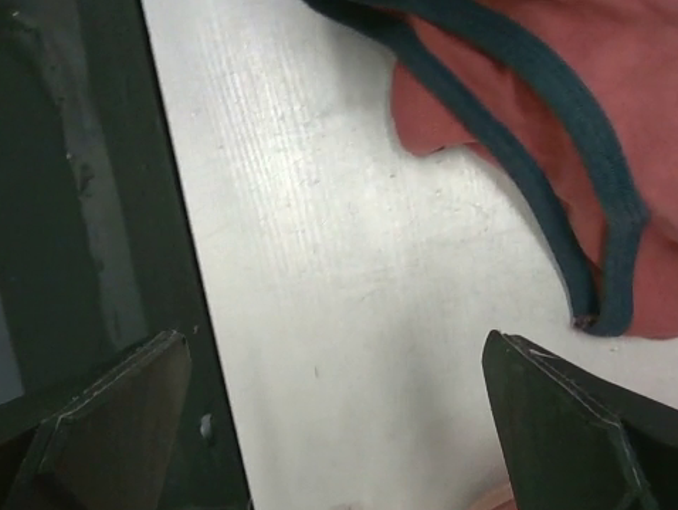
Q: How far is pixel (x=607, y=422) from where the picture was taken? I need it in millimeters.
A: 86 millimeters
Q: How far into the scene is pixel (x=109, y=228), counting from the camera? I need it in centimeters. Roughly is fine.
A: 34 centimeters
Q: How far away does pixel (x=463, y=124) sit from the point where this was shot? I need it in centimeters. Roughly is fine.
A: 27 centimeters
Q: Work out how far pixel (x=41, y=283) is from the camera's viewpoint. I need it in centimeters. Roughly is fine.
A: 35 centimeters
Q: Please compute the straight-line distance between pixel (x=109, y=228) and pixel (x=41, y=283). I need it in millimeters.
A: 59 millimeters
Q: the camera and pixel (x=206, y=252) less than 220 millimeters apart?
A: No
